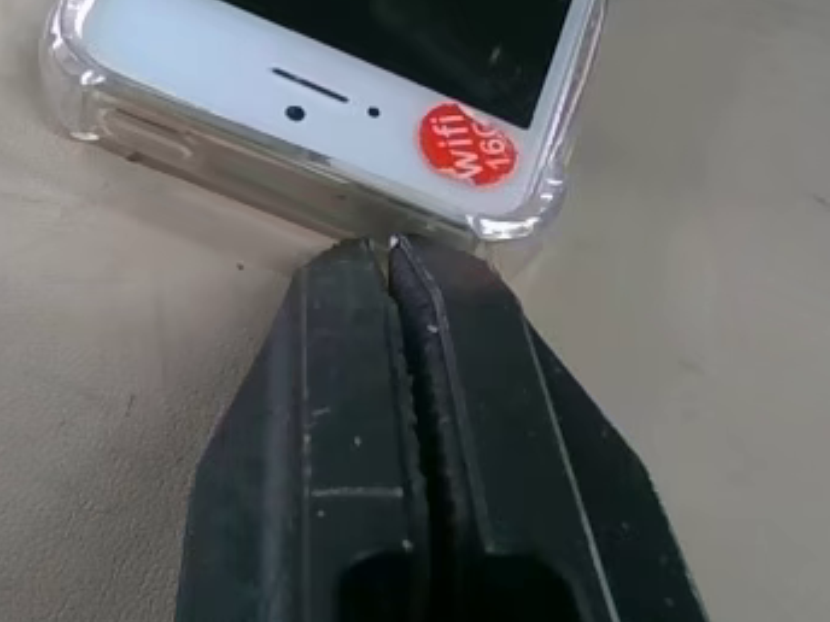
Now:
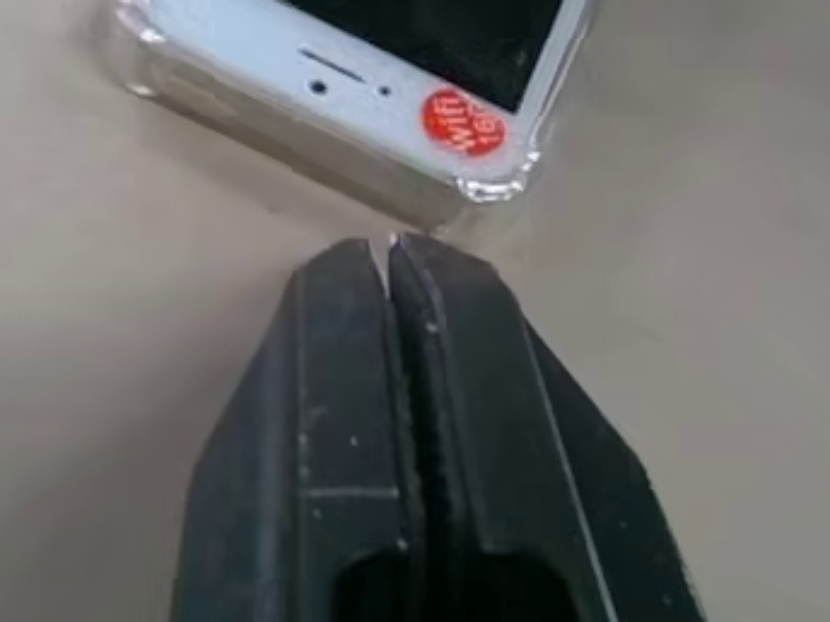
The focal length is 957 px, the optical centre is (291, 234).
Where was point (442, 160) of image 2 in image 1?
[446, 192]
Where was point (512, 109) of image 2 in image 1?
[523, 125]
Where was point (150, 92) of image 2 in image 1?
[96, 137]
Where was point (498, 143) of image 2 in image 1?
[509, 167]
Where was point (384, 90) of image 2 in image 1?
[373, 110]
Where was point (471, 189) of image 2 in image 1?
[483, 227]
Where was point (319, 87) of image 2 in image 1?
[297, 113]
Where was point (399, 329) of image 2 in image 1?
on the gripper
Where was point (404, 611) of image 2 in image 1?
on the gripper
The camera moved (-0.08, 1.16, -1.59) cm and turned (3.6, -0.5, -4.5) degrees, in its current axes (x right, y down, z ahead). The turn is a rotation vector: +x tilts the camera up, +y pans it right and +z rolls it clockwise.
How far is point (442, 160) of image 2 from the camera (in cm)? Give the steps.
Match in image 1: (446, 192)
Lens distortion: small
Without the rotation = (446, 192) rotated by (-3.6, 0.5, 4.5) degrees = (455, 265)
Parallax in y = 265 − 160 = 105 px
Pixels from centre = 265 − 234 = 31 px
Depth = (focal length × move down − pixels from centre × move ahead) ÷ parallax = (957 × 1.16 − 31 × (-1.59)) ÷ 105 = (1110.12 − (-49.29)) ÷ 105 = 1159.41 ÷ 105 = 11.0 cm
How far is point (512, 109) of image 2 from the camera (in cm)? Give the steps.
Match in image 1: (523, 125)
Lens distortion: small
Without the rotation = (523, 125) rotated by (-3.6, 0.5, 4.5) degrees = (536, 204)
Parallax in y = 204 − 109 = 95 px
Pixels from centre = 204 − 234 = -30 px
Depth = (focal length × move down − pixels from centre × move ahead) ÷ parallax = (957 × 1.16 − (-30) × (-1.59)) ÷ 95 = (1110.12 − 47.7) ÷ 95 = 1062.42 ÷ 95 = 11.2 cm
